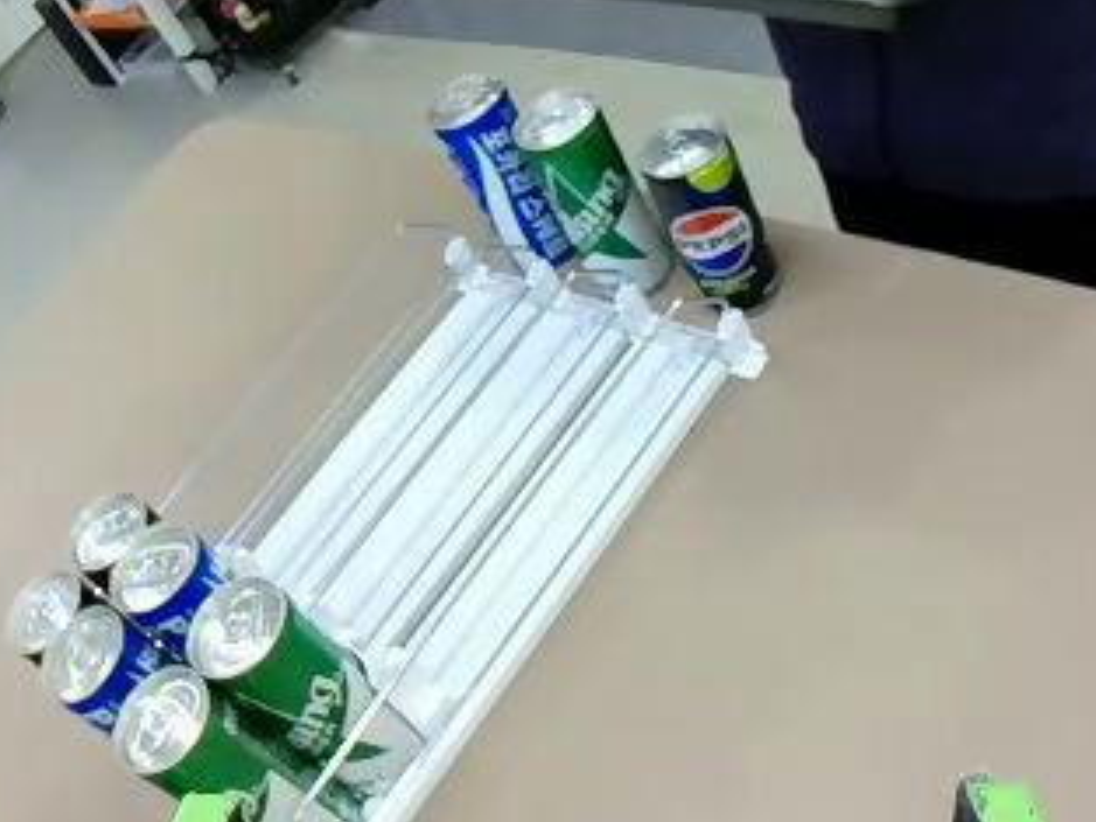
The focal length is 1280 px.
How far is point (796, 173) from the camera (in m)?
2.15
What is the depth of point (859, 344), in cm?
69.2
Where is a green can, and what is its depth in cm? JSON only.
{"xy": [299, 687], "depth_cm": 54.1}
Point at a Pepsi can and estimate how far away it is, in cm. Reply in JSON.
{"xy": [688, 162], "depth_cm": 66.1}
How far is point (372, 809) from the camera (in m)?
0.61
